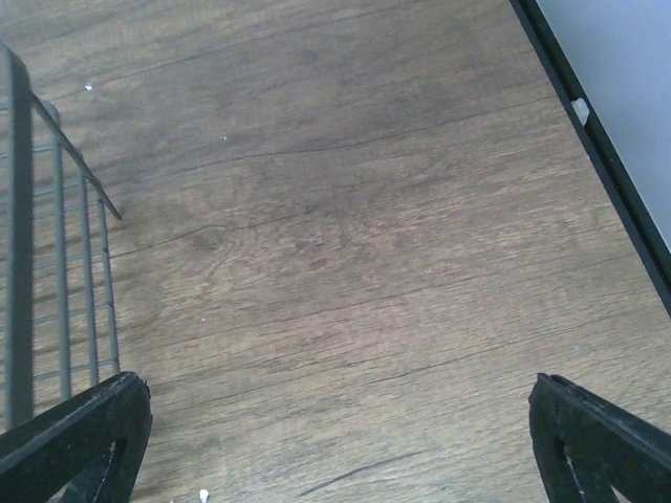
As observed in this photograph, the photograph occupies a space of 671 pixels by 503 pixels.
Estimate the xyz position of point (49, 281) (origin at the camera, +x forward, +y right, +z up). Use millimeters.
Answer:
(247, -173, -18)

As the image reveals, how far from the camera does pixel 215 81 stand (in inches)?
10.92

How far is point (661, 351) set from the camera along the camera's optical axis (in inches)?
9.10

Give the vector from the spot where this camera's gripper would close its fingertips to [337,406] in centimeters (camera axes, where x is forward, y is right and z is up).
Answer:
(13.3, 0.0, -5.2)

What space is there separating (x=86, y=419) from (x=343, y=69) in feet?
0.859

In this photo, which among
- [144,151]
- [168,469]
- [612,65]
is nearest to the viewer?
[168,469]

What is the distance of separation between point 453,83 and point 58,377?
1.003 feet

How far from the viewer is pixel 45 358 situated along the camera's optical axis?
23.6 centimetres

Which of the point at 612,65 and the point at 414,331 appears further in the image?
the point at 612,65

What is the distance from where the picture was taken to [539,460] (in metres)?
0.090

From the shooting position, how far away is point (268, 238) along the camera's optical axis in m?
0.251

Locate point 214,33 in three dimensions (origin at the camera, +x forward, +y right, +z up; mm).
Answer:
(287, -84, 154)

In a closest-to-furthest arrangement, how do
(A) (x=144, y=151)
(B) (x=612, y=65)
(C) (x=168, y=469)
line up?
1. (C) (x=168, y=469)
2. (A) (x=144, y=151)
3. (B) (x=612, y=65)

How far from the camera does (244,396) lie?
230 mm

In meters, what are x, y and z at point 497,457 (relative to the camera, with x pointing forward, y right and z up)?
(0.220, 0.089, -0.112)

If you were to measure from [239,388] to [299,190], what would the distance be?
12.3 centimetres

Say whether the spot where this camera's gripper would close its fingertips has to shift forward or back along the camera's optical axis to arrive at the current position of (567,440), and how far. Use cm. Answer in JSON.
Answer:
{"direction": "back", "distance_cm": 1.7}

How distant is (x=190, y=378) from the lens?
232 millimetres

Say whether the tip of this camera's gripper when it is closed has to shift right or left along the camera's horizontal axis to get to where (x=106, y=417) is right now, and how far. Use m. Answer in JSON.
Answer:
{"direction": "left", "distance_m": 0.045}

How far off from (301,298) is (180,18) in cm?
22.0

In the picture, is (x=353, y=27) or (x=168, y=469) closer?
(x=168, y=469)

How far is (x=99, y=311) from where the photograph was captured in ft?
0.794

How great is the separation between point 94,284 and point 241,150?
4.81 inches

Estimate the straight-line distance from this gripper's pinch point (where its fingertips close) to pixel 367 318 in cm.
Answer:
14.5

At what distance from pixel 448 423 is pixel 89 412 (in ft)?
0.647

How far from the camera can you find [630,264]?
24.3 cm
